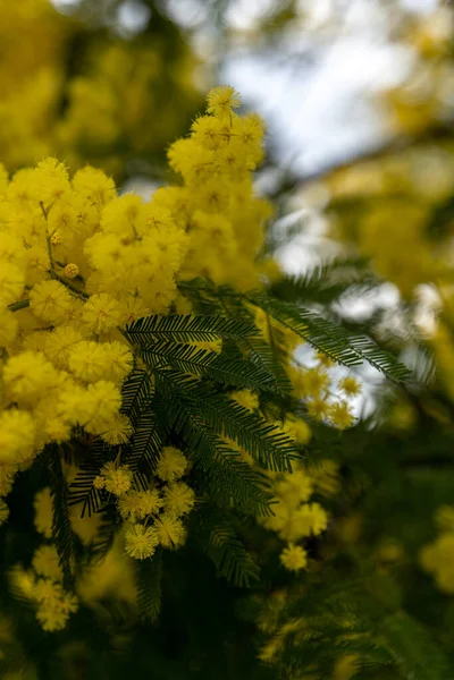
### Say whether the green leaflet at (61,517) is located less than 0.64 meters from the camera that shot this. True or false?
true

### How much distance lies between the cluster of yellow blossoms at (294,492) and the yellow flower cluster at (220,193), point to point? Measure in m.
0.093

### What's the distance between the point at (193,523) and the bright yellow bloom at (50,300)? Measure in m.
0.075

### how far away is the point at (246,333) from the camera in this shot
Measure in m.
0.309

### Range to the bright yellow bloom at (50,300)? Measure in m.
0.293

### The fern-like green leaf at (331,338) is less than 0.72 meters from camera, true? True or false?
true

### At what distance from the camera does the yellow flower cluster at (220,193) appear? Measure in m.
0.327

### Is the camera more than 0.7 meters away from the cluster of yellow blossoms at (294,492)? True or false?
false

